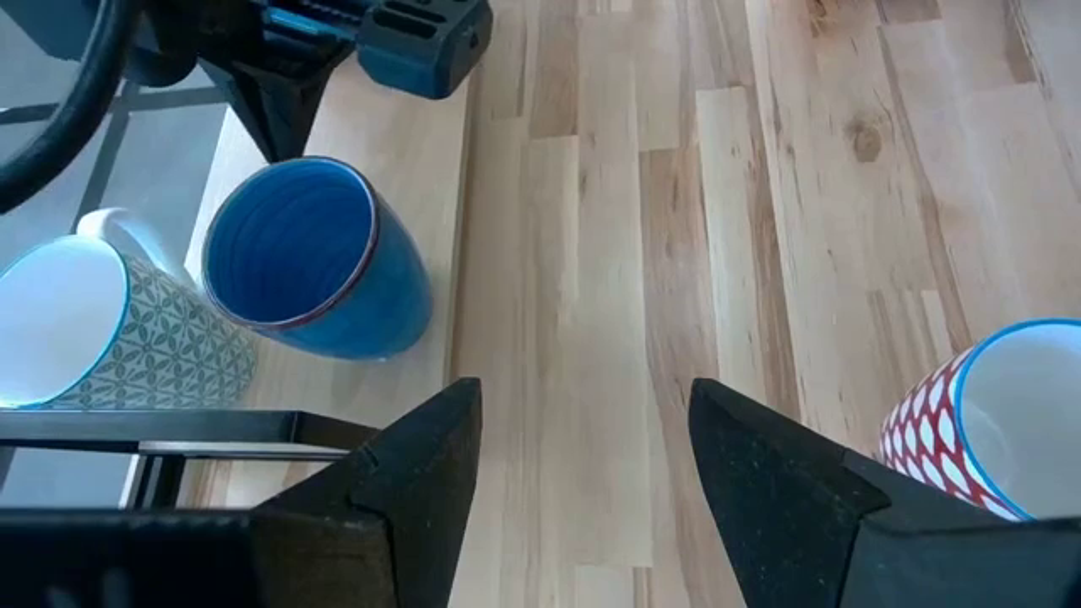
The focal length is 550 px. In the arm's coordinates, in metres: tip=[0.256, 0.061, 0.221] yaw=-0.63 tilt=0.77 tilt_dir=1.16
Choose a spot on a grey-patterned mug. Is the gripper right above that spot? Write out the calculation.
Grey-patterned mug: pixel (119, 343)
Where the gripper would land: (646, 492)
Error right in the picture ≈ -0.220 m
Error up in the picture ≈ 0.055 m
Picture right, in the arm's axes = (cos(yaw), sin(yaw)) = (cos(-0.63), sin(-0.63)) = (0.808, -0.589)
Picture up, in the arm's axes = (-sin(yaw), cos(yaw)) = (0.589, 0.808)
Move = error right * picture right + error up * picture up = -0.220 * (0.808, -0.589) + 0.055 * (0.589, 0.808) = (-0.145, 0.174) m
Target = tip + move = (0.256, 0.061) + (-0.145, 0.174) = (0.111, 0.235) m
Length of the move = sqrt((-0.145)^2 + 0.174^2) = 0.226 m
Lined up (within 0.02 m)? 0.226 >= 0.02, so no
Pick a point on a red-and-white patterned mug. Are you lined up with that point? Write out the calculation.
Red-and-white patterned mug: pixel (982, 429)
Where the gripper would land: (646, 492)
Error right in the picture ≈ 0.180 m
Error up in the picture ≈ 0.028 m
Picture right, in the arm's axes = (cos(yaw), sin(yaw)) = (cos(-0.63), sin(-0.63)) = (0.808, -0.589)
Picture up, in the arm's axes = (-sin(yaw), cos(yaw)) = (0.589, 0.808)
Move = error right * picture right + error up * picture up = 0.180 * (0.808, -0.589) + 0.028 * (0.589, 0.808) = (0.162, -0.083) m
Target = tip + move = (0.256, 0.061) + (0.162, -0.083) = (0.418, -0.022) m
Length of the move = sqrt(0.162^2 + (-0.083)^2) = 0.182 m
Lined up (within 0.02 m)? 0.182 >= 0.02, so no
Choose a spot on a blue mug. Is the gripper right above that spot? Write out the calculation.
Blue mug: pixel (313, 269)
Where the gripper would land: (646, 492)
Error right in the picture ≈ -0.156 m
Error up in the picture ≈ 0.104 m
Picture right, in the arm's axes = (cos(yaw), sin(yaw)) = (cos(-0.63), sin(-0.63)) = (0.808, -0.589)
Picture up, in the arm's axes = (-sin(yaw), cos(yaw)) = (0.589, 0.808)
Move = error right * picture right + error up * picture up = -0.156 * (0.808, -0.589) + 0.104 * (0.589, 0.808) = (-0.065, 0.176) m
Target = tip + move = (0.256, 0.061) + (-0.065, 0.176) = (0.191, 0.237) m
Length of the move = sqrt((-0.065)^2 + 0.176^2) = 0.188 m
Lined up (within 0.02 m)? 0.188 >= 0.02, so no
